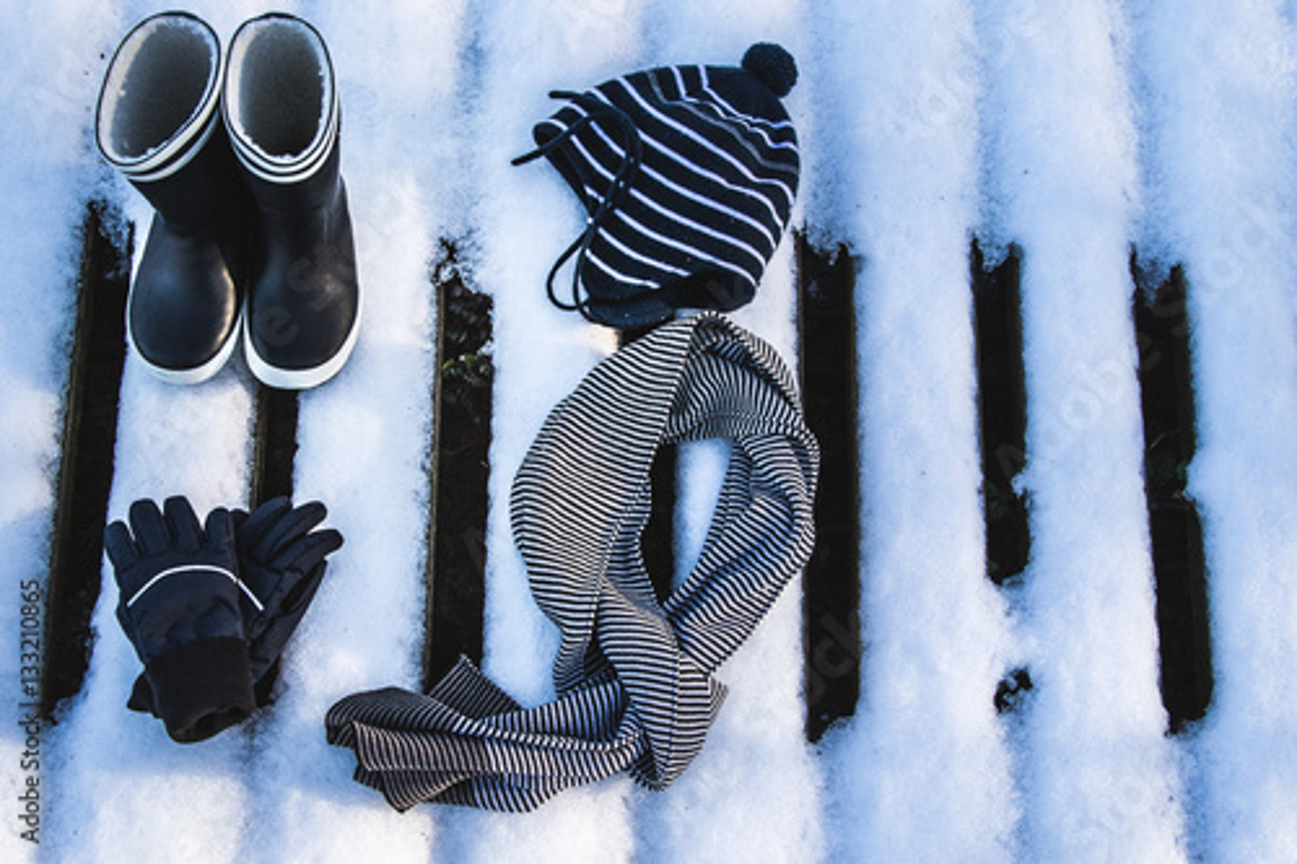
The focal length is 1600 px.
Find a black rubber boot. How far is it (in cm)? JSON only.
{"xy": [291, 203], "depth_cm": 106.0}
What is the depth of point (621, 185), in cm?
121.4
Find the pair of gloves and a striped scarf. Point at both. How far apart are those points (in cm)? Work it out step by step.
Pair of gloves: at (214, 603), depth ~ 109.7 cm
Striped scarf: at (610, 587), depth ~ 117.4 cm
Gap across the image ~ 27.0 cm
Depth gap = 117.4 - 109.7 = 7.7 cm
Total distance = sqrt(gap across the image**2 + depth gap**2) = sqrt(27.0**2 + 7.7**2) = 28.1 cm
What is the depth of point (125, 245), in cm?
120.2
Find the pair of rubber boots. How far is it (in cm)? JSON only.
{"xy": [234, 198], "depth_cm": 111.2}
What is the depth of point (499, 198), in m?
1.230
